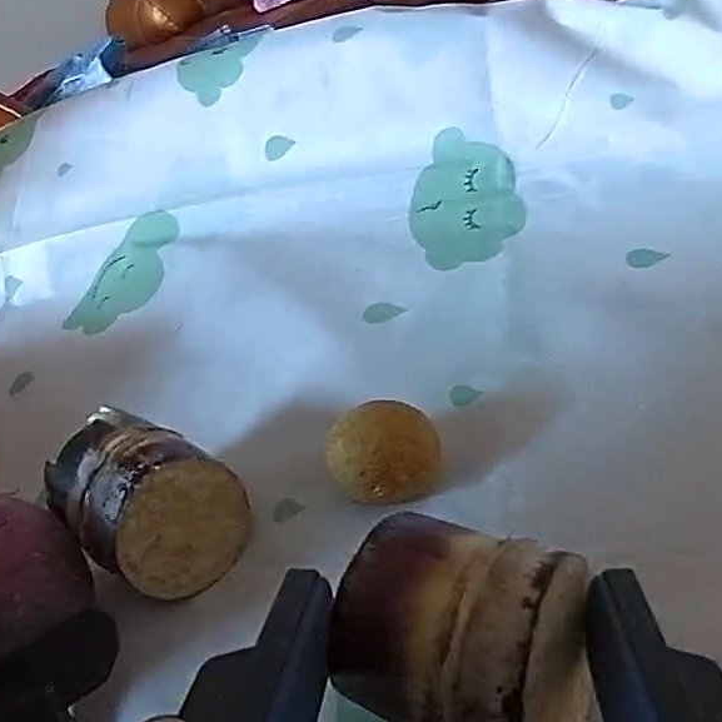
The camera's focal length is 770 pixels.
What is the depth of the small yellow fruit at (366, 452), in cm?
18.1
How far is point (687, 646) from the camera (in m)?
0.140
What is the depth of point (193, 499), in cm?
16.7
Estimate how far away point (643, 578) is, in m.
0.154
